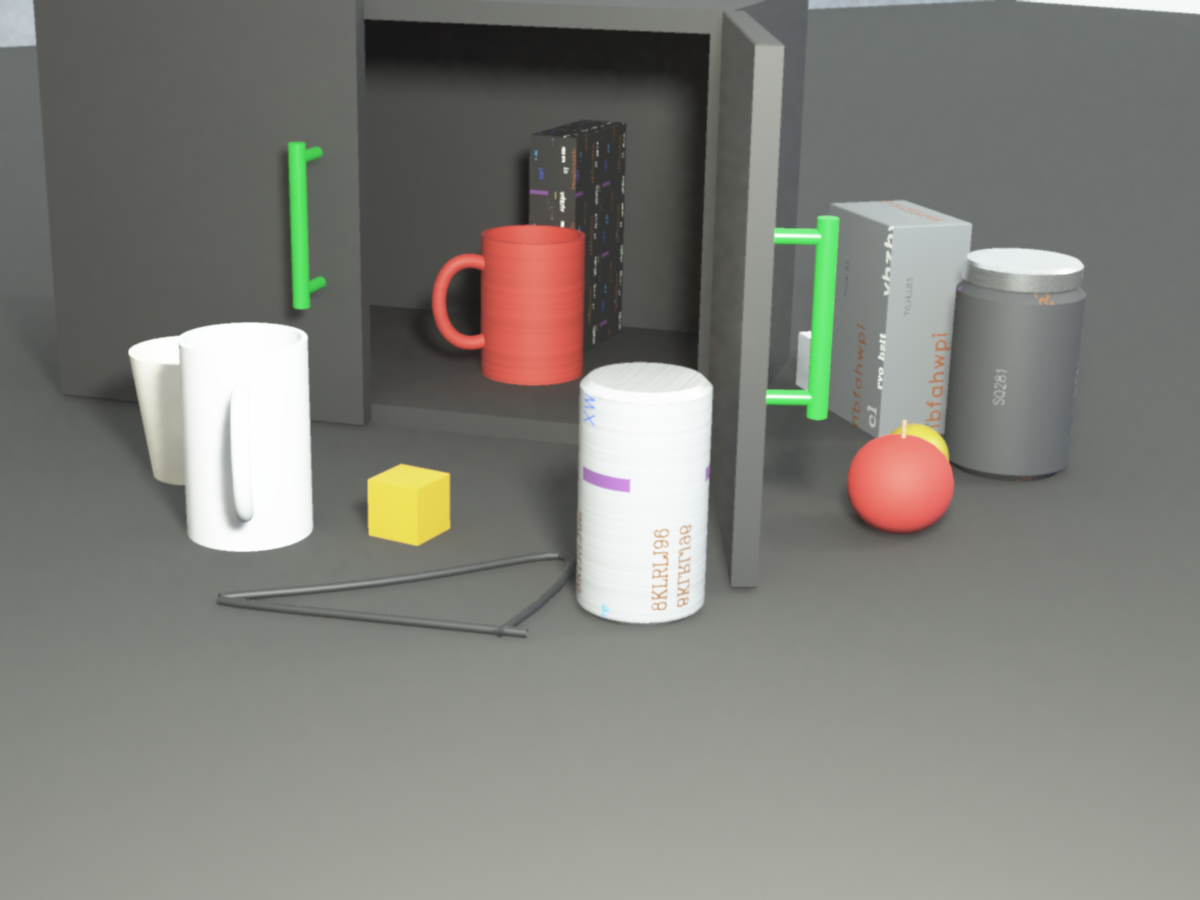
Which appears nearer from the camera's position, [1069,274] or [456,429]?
[1069,274]

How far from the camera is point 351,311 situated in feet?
3.926

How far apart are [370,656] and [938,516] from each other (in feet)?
1.148

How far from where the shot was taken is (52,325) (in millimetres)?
1480

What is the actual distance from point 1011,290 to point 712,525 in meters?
0.240

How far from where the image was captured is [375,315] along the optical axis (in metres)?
1.476

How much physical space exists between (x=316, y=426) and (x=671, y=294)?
34.6 cm

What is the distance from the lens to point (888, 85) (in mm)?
3397

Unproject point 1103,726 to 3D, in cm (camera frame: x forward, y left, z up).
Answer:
(80.9, -22.6, -12.4)

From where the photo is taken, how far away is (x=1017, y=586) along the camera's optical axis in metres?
0.969

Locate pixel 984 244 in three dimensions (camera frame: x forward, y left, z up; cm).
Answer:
(189.9, -40.5, 21.6)

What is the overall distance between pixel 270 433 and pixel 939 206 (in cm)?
130.6

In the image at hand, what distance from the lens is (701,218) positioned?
55.68 inches

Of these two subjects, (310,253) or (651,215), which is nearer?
(310,253)

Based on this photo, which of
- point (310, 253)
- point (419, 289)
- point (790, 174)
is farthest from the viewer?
point (419, 289)

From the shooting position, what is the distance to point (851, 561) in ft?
3.281

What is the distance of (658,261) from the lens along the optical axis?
1434 mm
